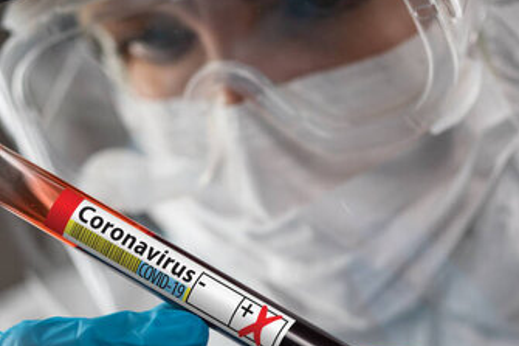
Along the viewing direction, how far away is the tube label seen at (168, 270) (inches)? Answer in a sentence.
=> The distance between the lens and the tube label seen at (168, 270) is 12.2 inches.
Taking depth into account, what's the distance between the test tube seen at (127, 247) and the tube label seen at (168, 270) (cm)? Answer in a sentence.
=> The vector from the test tube seen at (127, 247) to the tube label seen at (168, 270) has a length of 1.1 centimetres.
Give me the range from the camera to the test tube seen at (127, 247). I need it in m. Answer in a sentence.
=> The z-distance from the camera to the test tube seen at (127, 247) is 0.312 metres.
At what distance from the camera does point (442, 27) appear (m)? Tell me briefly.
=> The distance between the lens and point (442, 27) is 0.353 metres.
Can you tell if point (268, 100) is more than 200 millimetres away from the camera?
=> yes
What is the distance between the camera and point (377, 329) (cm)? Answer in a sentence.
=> In this image, the depth of point (377, 329) is roughly 40.7 centimetres.
